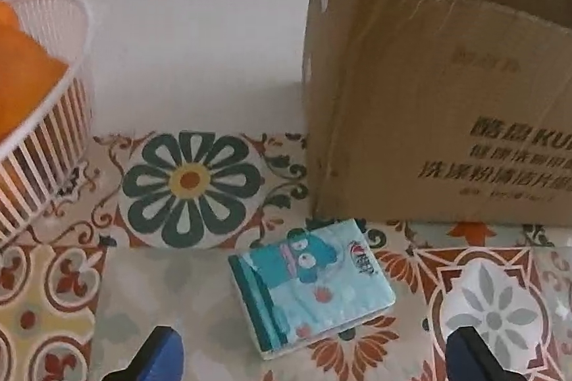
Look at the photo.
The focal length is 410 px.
To bring the cardboard box seen at x=477, y=82 over to the blue tissue pack, does the robot need to move it down or up in the image?
down
The blue tissue pack: which way does the cardboard box seen at x=477, y=82 have to move to get there, right or left?
left
In the robot's view, is the blue tissue pack wider than 3 cm?
yes
